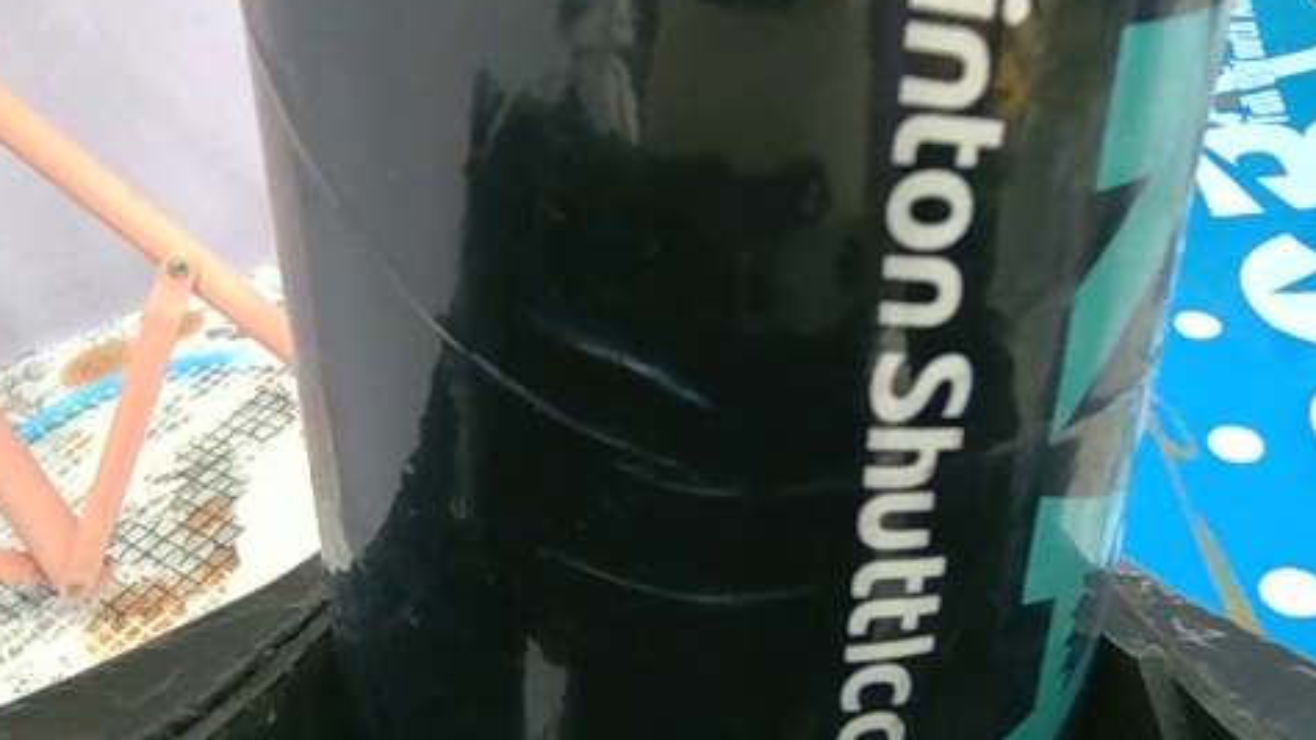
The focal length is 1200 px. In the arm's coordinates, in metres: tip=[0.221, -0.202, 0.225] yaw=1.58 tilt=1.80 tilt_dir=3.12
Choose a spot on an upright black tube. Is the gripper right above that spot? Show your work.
Upright black tube: pixel (677, 253)
Where the gripper would land: below the picture
Offset right in the picture ≈ 0.009 m
Offset up in the picture ≈ -0.055 m (measured in the arm's xy plane; from this camera angle, the point appears above the landing spot)
Picture right, in the arm's axes = (cos(yaw), sin(yaw)) = (cos(1.58), sin(1.58)) = (-0.009, 1.000)
Picture up, in the arm's axes = (-sin(yaw), cos(yaw)) = (-1.000, -0.009)
Move = offset right * picture right + offset up * picture up = 0.009 * (-0.009, 1.000) + (-0.055) * (-1.000, -0.009) = (0.055, 0.009) m
Target = tip + move = (0.221, -0.202) + (0.055, 0.009) = (0.276, -0.193) m
Length of the move = sqrt(0.055^2 + 0.009^2) = 0.056 m
Lined up (within 0.02 m)? 0.056 >= 0.02, so no
